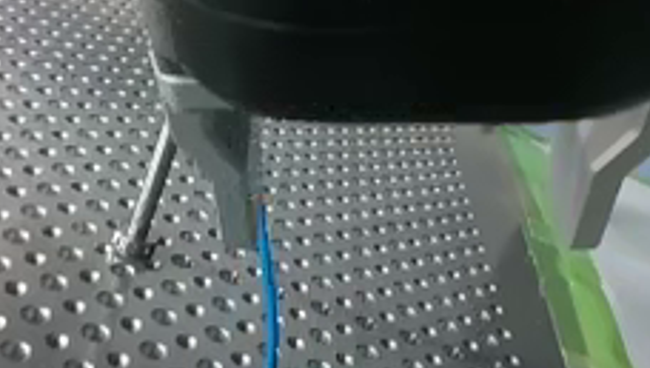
1. Who's closer to the camera, the thin metal post at (158, 189) or point (380, 289)? Tell me briefly.
The thin metal post at (158, 189) is nearer.
2. Checking: how far is point (132, 106) from my camera right now? Tell me briefly.
The camera is 462 mm from point (132, 106).
3. distance from camera to point (431, 215)? Tell me briefly.
485 mm or so.
